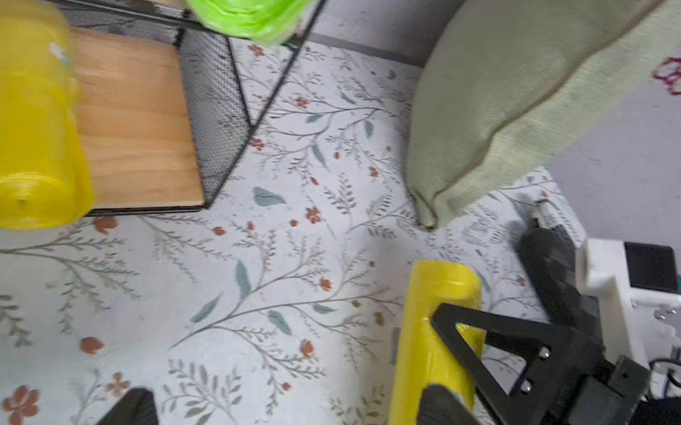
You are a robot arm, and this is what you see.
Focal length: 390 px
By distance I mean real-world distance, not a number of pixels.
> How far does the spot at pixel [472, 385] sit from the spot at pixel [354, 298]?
101 mm.
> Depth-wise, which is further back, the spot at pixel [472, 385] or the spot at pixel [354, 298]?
The spot at pixel [354, 298].
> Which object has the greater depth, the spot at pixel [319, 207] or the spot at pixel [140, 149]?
The spot at pixel [319, 207].
